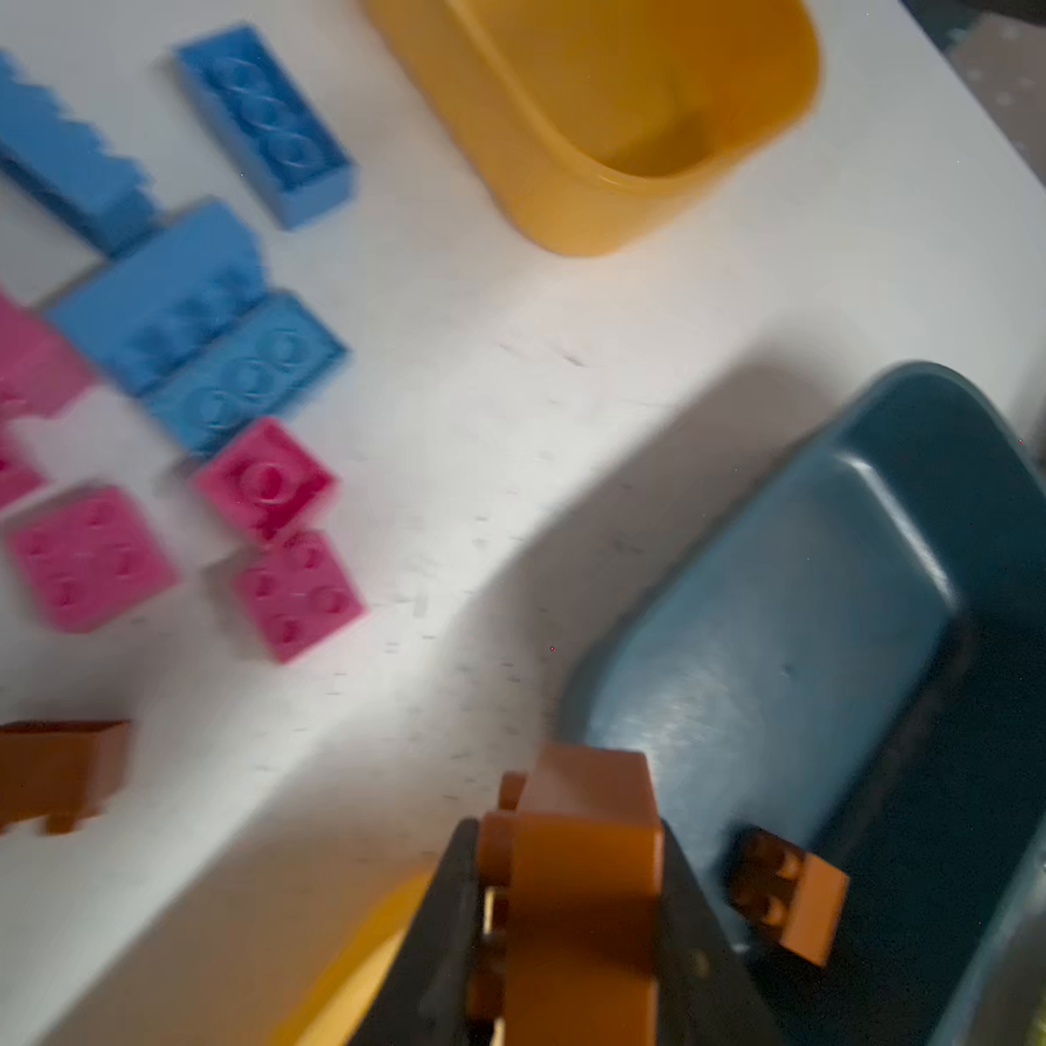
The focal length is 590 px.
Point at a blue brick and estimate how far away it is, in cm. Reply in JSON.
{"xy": [275, 136], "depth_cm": 22.0}
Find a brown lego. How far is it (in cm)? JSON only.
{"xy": [30, 771], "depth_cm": 15.5}
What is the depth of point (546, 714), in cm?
23.3
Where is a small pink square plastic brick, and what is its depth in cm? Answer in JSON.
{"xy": [88, 557], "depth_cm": 17.8}
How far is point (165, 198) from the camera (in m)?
0.223
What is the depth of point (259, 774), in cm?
19.8
